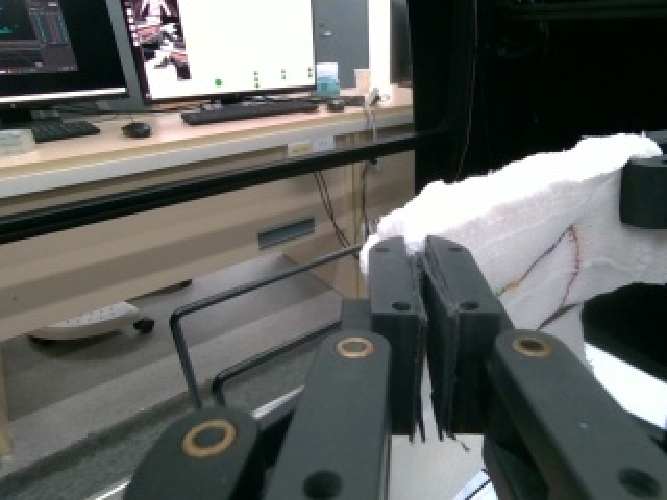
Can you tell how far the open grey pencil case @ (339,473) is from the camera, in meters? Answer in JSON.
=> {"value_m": null}
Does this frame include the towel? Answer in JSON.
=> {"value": true}
